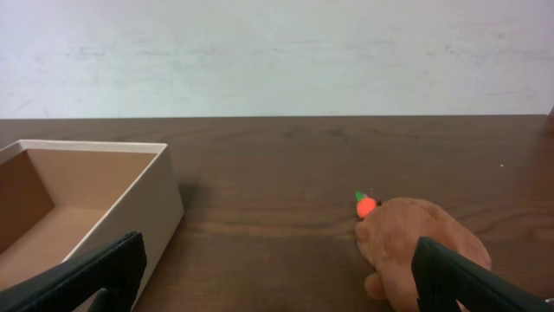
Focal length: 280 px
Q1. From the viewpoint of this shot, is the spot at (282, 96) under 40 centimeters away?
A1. No

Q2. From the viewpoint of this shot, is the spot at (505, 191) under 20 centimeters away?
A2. No

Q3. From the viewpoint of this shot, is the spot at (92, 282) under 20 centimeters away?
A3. Yes

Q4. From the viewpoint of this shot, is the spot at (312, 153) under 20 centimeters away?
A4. No

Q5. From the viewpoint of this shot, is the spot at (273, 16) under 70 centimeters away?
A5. Yes

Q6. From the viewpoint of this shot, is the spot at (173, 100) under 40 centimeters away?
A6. No

